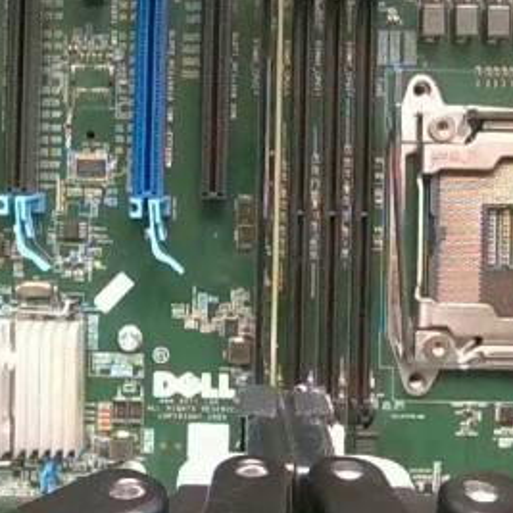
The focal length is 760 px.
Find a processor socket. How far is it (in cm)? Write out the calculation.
Position in the image: (508, 219)
Edges: (506, 370), (512, 108)
Size in the image = √((512 - 506)² + (370 - 108)²) = 262 px
Real size ≈ 8.4 cm
Distance from the camera = focal length × real size / size in the image = 760 × 8.4 / 262 = 24.4 cm
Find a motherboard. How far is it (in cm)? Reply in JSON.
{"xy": [277, 62], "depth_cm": 23.8}
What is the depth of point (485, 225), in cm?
24.4
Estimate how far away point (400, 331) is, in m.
0.242
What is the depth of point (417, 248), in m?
0.243
